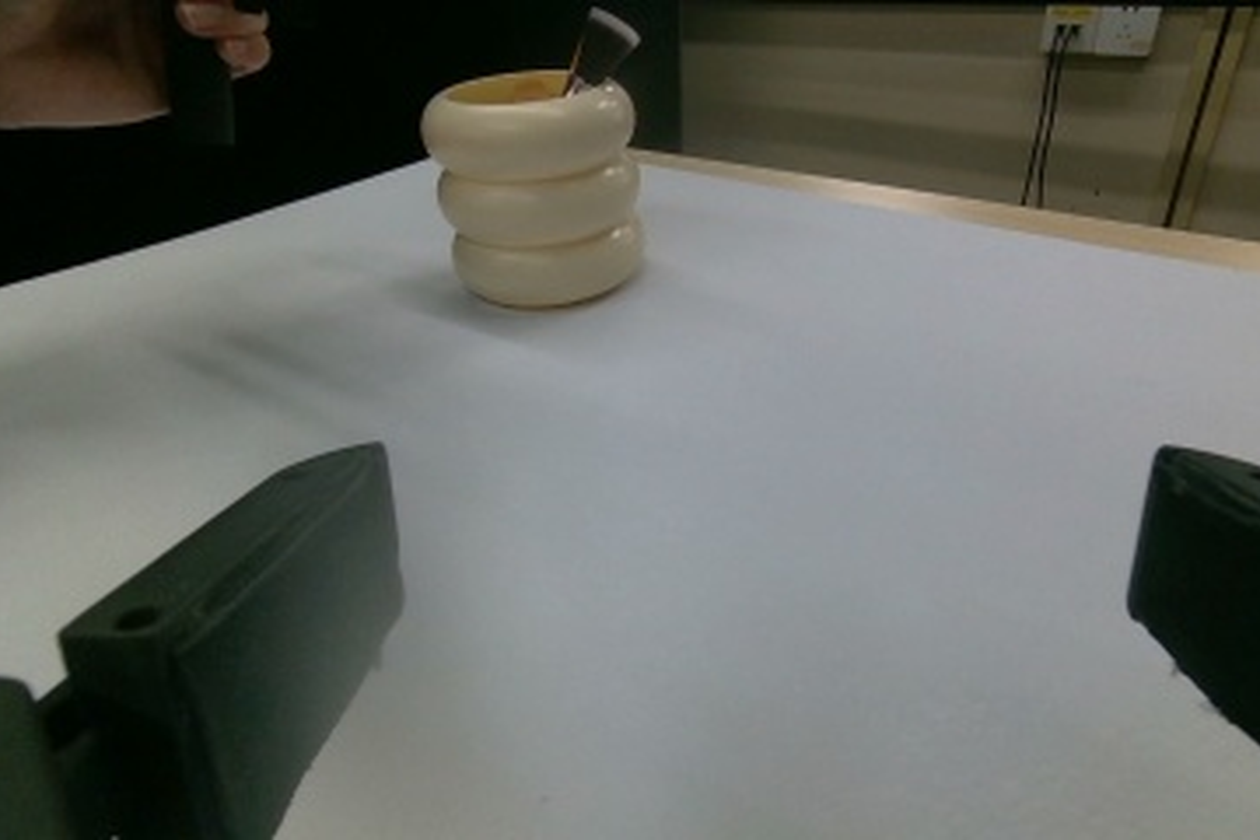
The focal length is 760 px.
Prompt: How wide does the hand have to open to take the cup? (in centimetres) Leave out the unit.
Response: 9.7

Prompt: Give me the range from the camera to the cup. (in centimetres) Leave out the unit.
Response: 33.5

